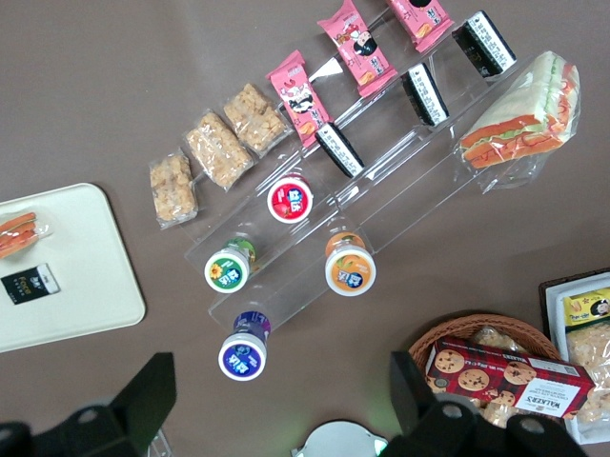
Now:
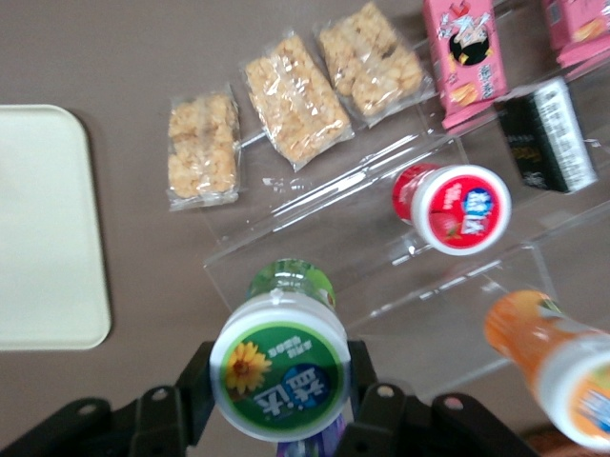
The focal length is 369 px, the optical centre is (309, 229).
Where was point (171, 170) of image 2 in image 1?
[156, 207]
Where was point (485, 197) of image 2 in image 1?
[297, 192]
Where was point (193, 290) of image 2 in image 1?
[189, 276]
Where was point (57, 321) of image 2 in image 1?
[113, 311]
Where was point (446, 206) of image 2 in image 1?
[279, 200]
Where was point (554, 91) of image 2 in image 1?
[327, 129]
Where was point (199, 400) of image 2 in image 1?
on the gripper
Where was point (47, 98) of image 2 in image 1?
[78, 179]
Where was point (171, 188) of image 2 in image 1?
[159, 216]
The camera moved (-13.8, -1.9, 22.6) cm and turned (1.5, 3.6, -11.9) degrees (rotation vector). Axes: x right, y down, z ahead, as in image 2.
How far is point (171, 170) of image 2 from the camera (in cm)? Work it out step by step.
In image 1: (156, 207)
Lens distortion: small
Without the rotation = (156, 207) rotated by (-1.5, -3.6, 11.9) degrees = (136, 182)
Shift in x = 136 - 171 = -35 px
Pixels from centre = 136 - 309 = -173 px
Depth = (focal length × move right - pixels from centre × move ahead) / shift = (369 × (-13.8) - (-173) × 22.6) / (-35) = (-5092.2 - (-3909.8)) / (-35) = -1182.4 / (-35) = 33.8 cm
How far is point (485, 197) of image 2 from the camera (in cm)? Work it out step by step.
In image 1: (297, 192)
Lens distortion: small
Without the rotation = (297, 192) rotated by (-1.5, -3.6, 11.9) degrees = (281, 197)
Shift in x = 281 - 485 = -204 px
Pixels from centre = 281 - 309 = -28 px
Depth = (focal length × move right - pixels from centre × move ahead) / shift = (369 × (-13.8) - (-28) × 22.6) / (-204) = (-5092.2 - (-632.8)) / (-204) = -4459.4 / (-204) = 21.9 cm
